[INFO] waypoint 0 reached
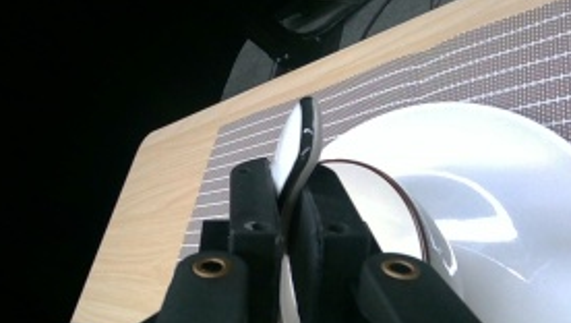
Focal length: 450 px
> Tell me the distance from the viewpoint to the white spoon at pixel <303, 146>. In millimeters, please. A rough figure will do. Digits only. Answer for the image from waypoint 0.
93
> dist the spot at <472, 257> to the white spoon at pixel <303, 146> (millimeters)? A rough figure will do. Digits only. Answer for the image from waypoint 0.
152
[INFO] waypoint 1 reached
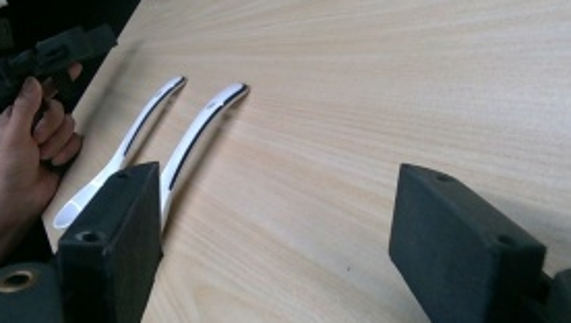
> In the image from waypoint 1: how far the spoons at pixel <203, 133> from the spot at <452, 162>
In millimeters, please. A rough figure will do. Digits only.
152
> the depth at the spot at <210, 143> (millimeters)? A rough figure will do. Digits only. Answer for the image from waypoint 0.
450
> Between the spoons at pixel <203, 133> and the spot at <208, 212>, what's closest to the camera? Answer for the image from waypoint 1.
spot at <208, 212>
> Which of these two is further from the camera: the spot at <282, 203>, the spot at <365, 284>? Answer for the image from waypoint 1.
spot at <282, 203>
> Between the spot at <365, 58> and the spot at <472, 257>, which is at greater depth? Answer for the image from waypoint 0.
spot at <365, 58>
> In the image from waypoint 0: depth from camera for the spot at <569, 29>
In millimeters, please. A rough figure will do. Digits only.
240
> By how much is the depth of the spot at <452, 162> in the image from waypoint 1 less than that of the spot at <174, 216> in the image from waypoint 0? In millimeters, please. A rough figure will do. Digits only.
299
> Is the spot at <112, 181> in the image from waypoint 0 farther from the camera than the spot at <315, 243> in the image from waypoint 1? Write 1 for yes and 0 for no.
1
